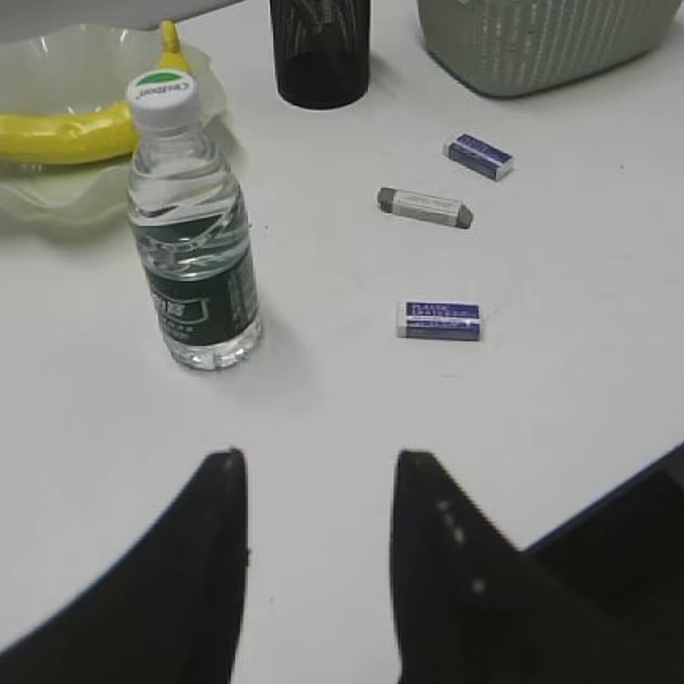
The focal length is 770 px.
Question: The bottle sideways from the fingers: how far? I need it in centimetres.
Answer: 5.4 cm left.

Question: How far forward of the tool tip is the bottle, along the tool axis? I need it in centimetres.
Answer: 24.7 cm.

